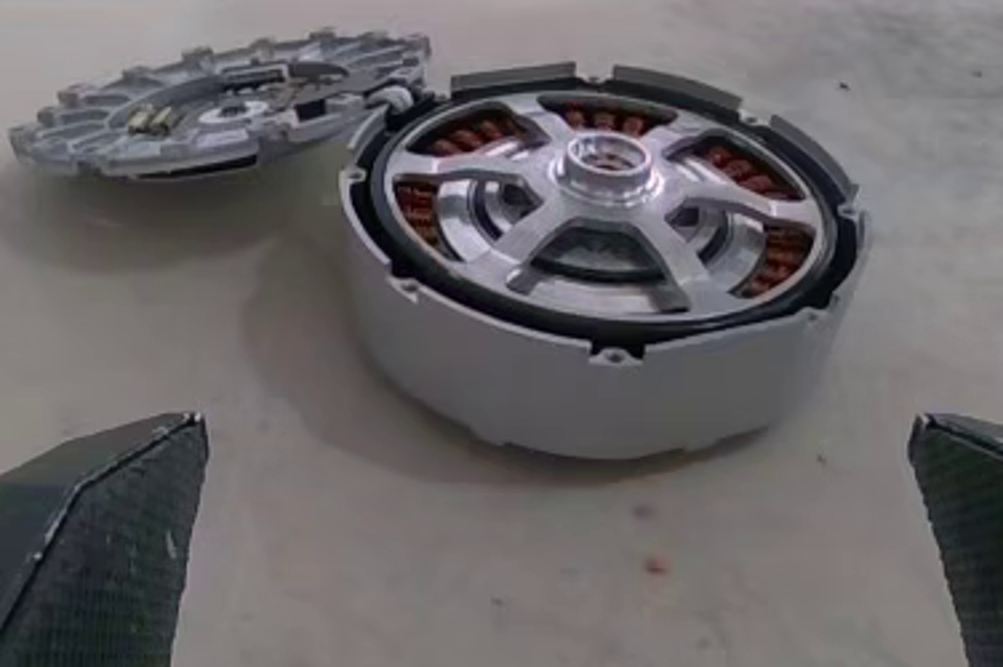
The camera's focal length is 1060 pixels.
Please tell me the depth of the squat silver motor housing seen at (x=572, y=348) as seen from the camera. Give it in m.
About 0.158 m.
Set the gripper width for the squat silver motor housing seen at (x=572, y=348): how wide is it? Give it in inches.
About 3.5 in.
